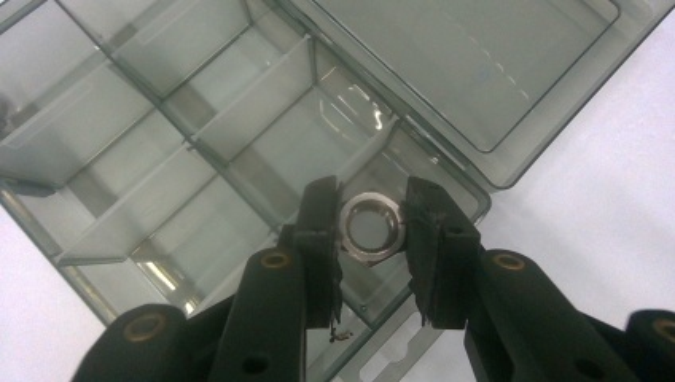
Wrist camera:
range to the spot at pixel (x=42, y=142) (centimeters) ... 13.9
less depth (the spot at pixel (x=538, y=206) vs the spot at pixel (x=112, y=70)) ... spot at pixel (x=112, y=70)
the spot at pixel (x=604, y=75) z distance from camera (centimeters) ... 17.9
